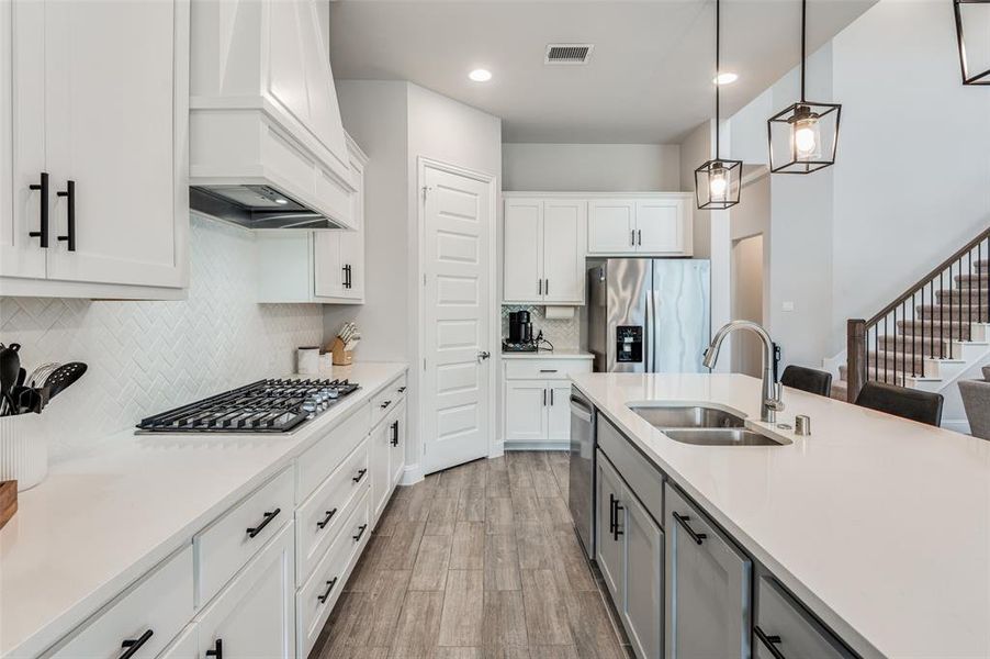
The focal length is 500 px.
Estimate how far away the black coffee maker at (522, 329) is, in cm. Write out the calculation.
Edge pixels: (521, 309), (521, 344)
Real span ≈ 35.0 cm
Apparent span = 344 - 309 = 35 px
Distance from the camera = focal length × real span / apparent span = 500 × 35.0 / 35 = 500.0 cm
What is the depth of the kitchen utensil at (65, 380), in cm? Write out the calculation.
Edge pixels: (43, 397), (87, 364)
Real span ≈ 13.8 cm
Apparent span = √((87 - 43)² + (397 - 364)²) = 55 px
Distance from the camera = focal length × real span / apparent span = 500 × 13.8 / 55 = 125.5 cm
